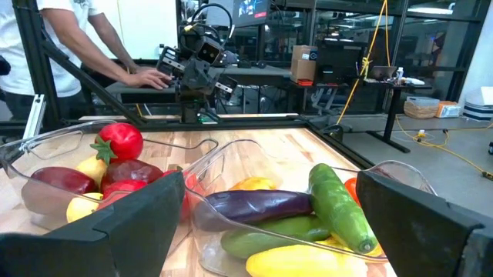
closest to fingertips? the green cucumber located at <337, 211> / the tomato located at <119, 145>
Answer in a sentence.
That's the green cucumber.

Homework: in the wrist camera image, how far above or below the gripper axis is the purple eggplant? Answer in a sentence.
That's 4 in down, gripper frame.

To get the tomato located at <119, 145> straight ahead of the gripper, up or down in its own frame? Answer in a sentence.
It's down in the gripper's frame.

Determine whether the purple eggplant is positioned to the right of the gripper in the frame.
No

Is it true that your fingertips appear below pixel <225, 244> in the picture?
No.

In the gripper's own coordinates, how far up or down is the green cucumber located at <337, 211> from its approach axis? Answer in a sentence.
Move the gripper 3 in down.

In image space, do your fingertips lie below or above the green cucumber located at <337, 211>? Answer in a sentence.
In the photo, the fingertips are above the green cucumber located at <337, 211>.

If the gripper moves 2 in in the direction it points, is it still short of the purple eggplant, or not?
Yes

